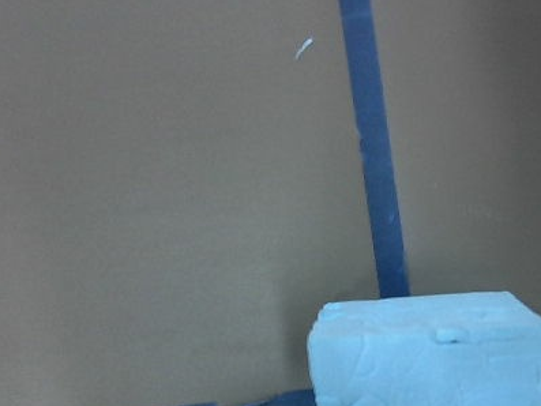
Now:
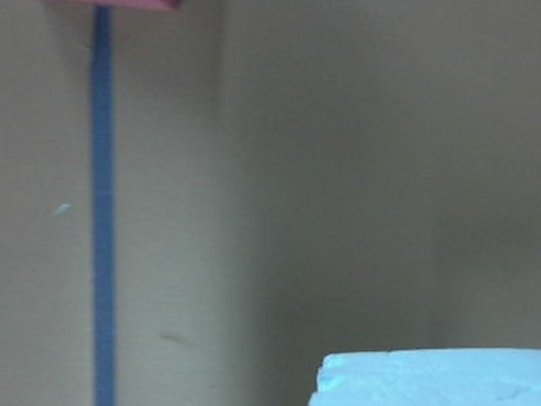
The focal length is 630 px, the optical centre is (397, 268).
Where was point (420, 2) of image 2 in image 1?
out of view
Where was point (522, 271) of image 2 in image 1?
out of view
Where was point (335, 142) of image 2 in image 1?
out of view
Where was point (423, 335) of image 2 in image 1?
out of view
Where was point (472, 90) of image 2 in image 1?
out of view
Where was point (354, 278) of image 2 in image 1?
out of view
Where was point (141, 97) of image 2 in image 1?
out of view
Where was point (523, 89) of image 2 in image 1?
out of view
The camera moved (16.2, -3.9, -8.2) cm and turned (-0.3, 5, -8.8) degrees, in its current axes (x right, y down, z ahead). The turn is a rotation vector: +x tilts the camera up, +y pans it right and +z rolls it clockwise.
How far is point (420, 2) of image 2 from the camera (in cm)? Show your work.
In image 1: out of view, so can't triangulate
Estimated depth ≈ 27.9 cm
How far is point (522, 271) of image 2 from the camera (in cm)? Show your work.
In image 1: out of view, so can't triangulate
Estimated depth ≈ 29.9 cm
